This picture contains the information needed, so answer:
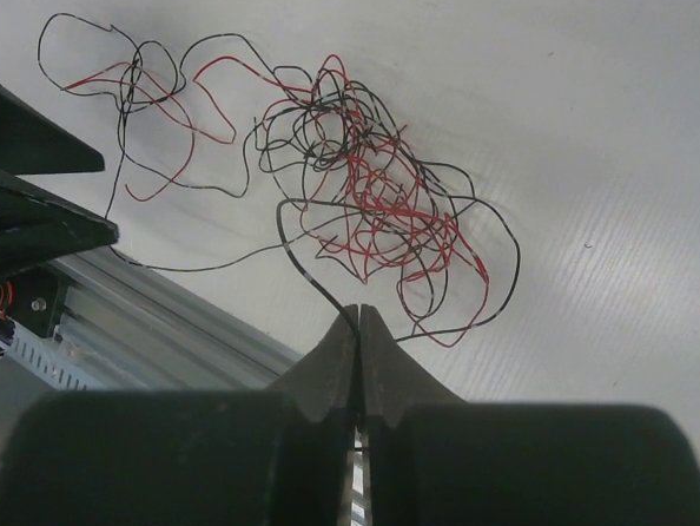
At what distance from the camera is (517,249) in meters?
0.30

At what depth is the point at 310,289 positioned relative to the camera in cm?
36.0

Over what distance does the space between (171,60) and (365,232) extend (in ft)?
0.73

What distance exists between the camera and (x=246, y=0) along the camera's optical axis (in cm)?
35.6

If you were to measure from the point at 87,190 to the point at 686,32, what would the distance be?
0.47 metres

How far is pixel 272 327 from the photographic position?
14.75 inches

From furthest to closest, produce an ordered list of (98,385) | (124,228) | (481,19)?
(98,385)
(124,228)
(481,19)

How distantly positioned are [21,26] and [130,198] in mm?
199

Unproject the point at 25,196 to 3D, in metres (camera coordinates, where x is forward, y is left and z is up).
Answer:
(0.235, 0.164, 0.034)

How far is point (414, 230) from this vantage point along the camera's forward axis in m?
0.33

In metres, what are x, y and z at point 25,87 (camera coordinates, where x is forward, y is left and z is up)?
(0.440, 0.308, 0.166)

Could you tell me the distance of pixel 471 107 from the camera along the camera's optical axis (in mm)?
305

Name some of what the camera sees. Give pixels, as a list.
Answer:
- cables (371, 188)

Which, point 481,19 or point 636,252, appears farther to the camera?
point 481,19

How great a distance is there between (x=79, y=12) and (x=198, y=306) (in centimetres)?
28.2

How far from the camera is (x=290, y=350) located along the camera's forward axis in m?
0.37

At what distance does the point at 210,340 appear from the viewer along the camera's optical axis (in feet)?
1.30

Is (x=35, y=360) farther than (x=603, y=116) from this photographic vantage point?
Yes
